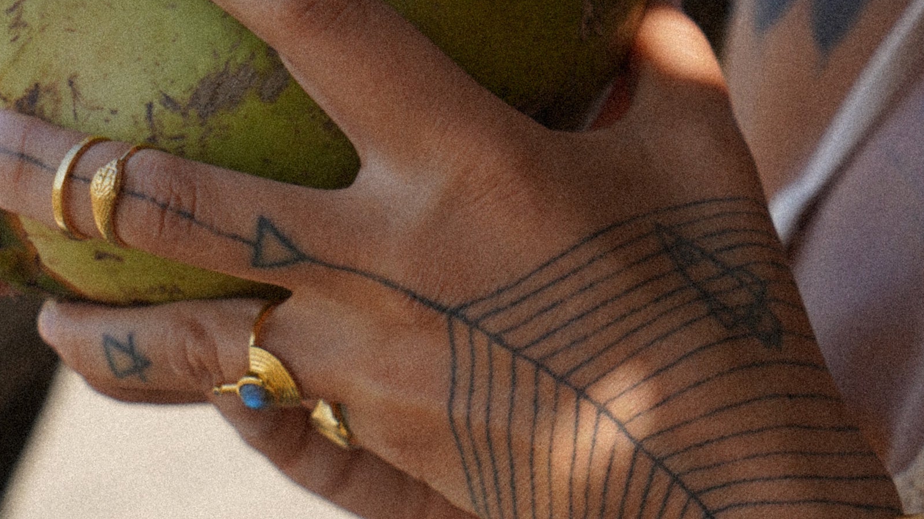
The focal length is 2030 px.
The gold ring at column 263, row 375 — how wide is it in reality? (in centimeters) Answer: 1.8
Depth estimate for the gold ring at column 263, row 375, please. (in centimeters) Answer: 37.1
